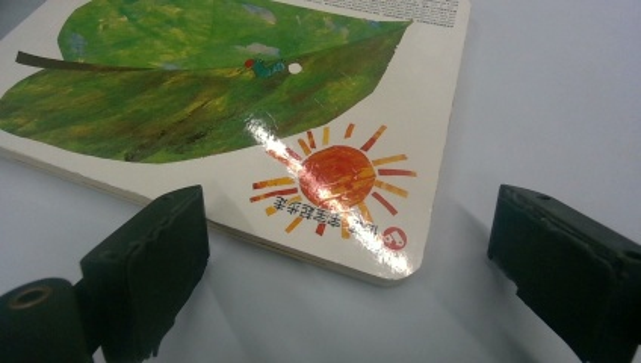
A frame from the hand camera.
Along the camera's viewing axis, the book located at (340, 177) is ten centimetres out.
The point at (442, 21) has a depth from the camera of fourteen centimetres.
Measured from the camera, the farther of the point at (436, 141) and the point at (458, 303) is the point at (436, 141).
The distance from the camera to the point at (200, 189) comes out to eight centimetres.
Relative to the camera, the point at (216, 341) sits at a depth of nine centimetres.
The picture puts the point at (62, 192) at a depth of eleven centimetres.
